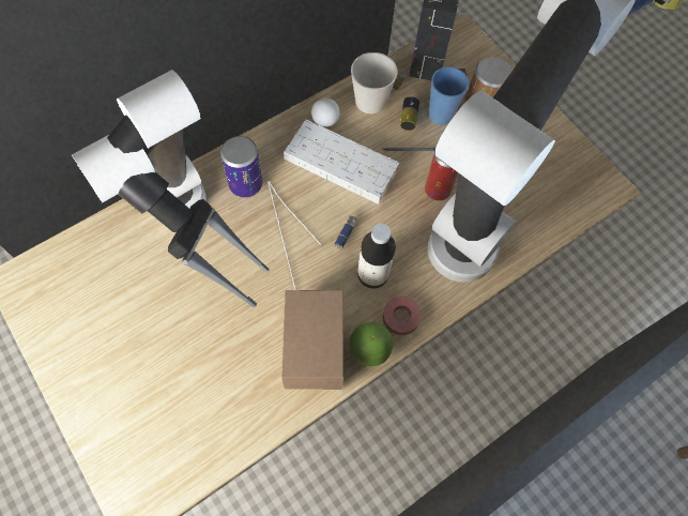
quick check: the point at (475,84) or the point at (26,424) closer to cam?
point at (475,84)

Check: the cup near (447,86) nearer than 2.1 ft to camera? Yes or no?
no

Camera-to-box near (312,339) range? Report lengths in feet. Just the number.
3.5

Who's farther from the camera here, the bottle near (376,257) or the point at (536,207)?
point at (536,207)

